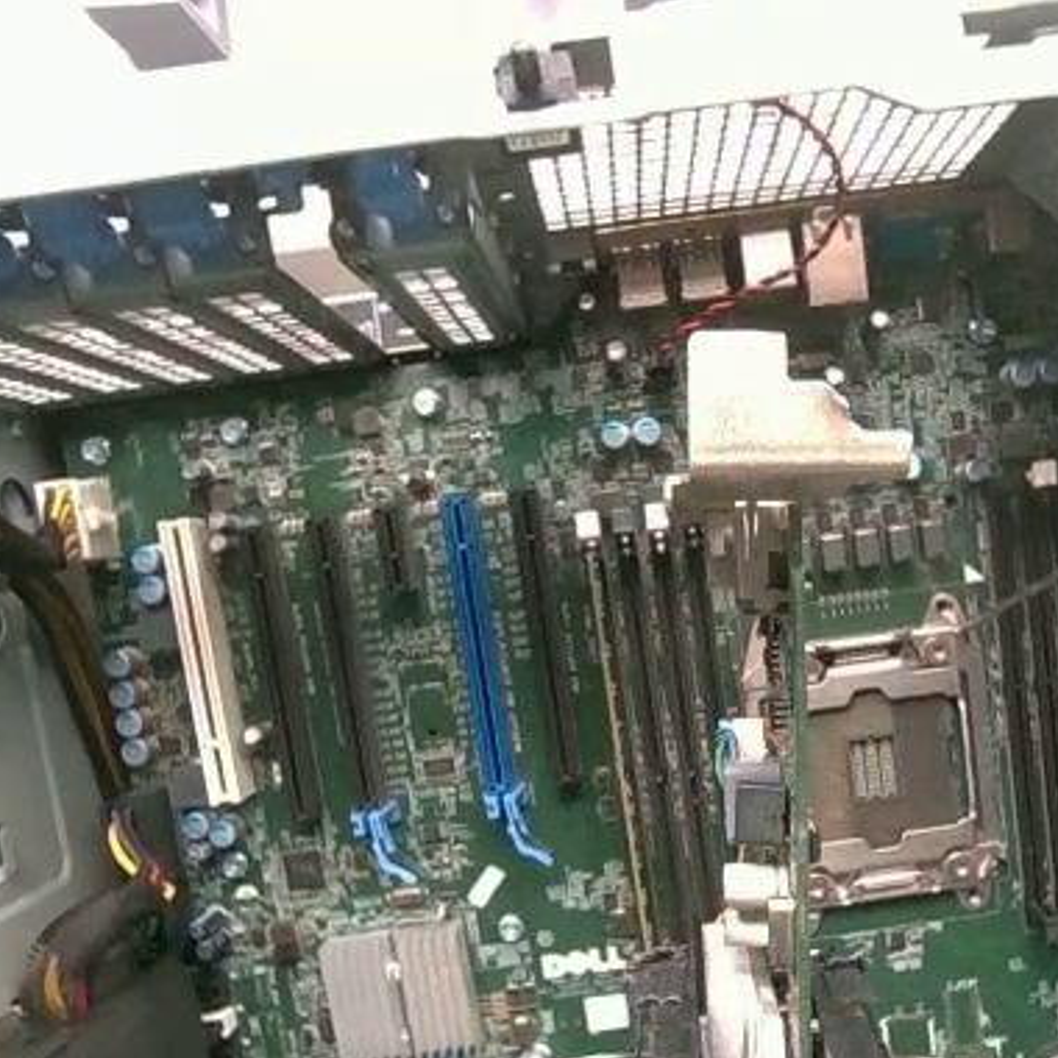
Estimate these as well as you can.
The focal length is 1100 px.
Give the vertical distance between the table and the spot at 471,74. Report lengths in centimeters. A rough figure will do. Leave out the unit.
0

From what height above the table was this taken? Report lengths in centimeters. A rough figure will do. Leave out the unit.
19

